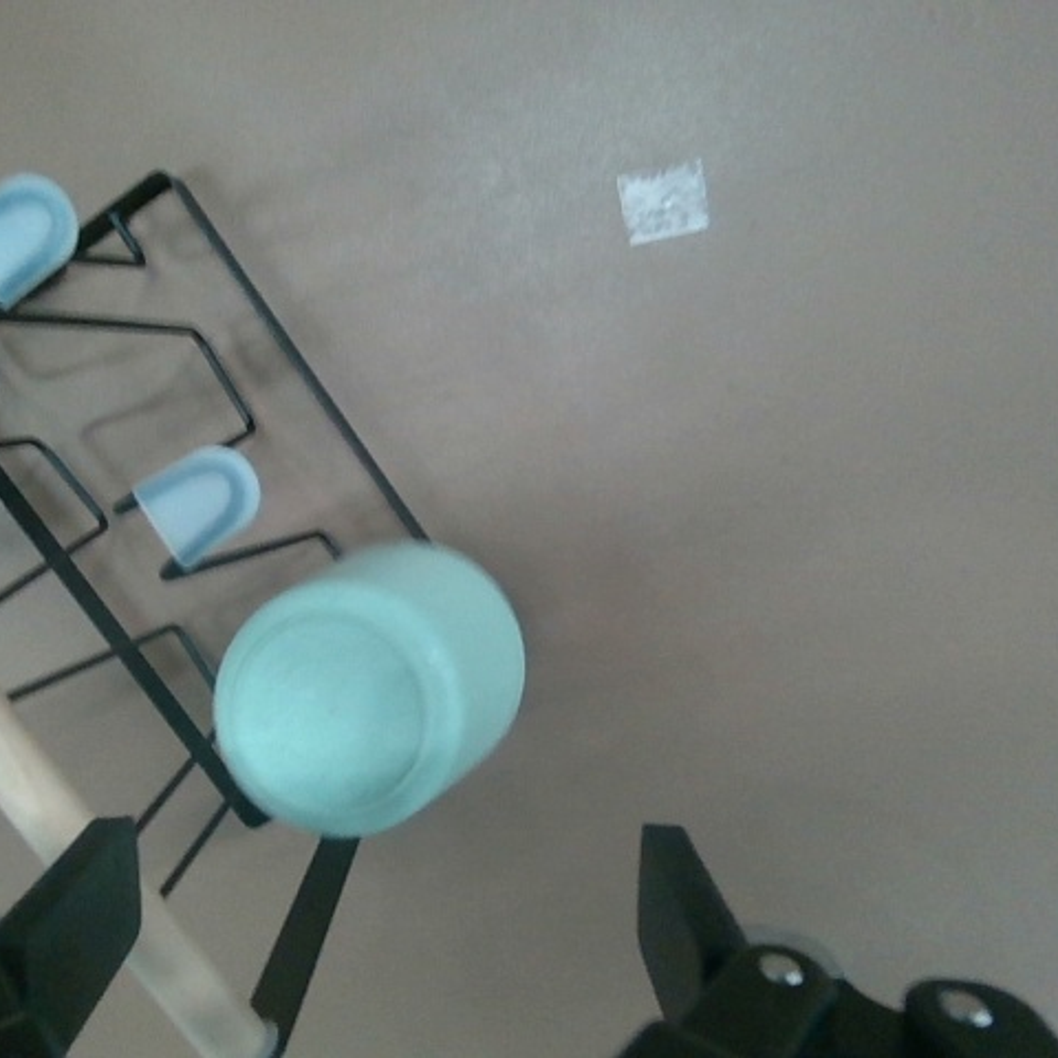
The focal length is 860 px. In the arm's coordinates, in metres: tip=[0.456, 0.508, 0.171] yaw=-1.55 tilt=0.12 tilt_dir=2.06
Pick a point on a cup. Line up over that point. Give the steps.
Cup: pixel (369, 686)
Going straight down, the gripper lands at: (431, 727)
Offset right in the image ≈ -0.018 m
Offset up in the image ≈ 0.008 m
Image right, in the arm's axes = (cos(yaw), sin(yaw)) = (cos(-1.55), sin(-1.55)) = (0.021, -1.000)
Image up, in the arm's axes = (-sin(yaw), cos(yaw)) = (1.000, 0.021)
Move = offset right × image right + offset up × image up = -0.018 × (0.021, -1.000) + 0.008 × (1.000, 0.021) = (0.008, 0.018) m
New position = tip + move = (0.456, 0.508) + (0.008, 0.018) = (0.464, 0.526) m
Length of the move = √(0.008² + 0.018²) = 0.01970 m
Lined up before the move (within 0.02 m)? 0.01970 < 0.02, so yes
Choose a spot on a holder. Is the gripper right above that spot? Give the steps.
Holder: pixel (82, 583)
Going straight down, the gripper lands at: (431, 727)
Offset right in the image ≈ -0.155 m
Offset up in the image ≈ 0.010 m
Image right, in the arm's axes = (cos(yaw), sin(yaw)) = (cos(-1.55), sin(-1.55)) = (0.021, -1.000)
Image up, in the arm's axes = (-sin(yaw), cos(yaw)) = (1.000, 0.021)
Move = offset right × image right + offset up × image up = -0.155 × (0.021, -1.000) + 0.010 × (1.000, 0.021) = (0.007, 0.155) m
New position = tip + move = (0.456, 0.508) + (0.007, 0.155) = (0.463, 0.663) m
Length of the move = √(0.007² + 0.155²) = 0.155 m
Lined up (within 0.02 m)? 0.155 ≥ 0.02, so no
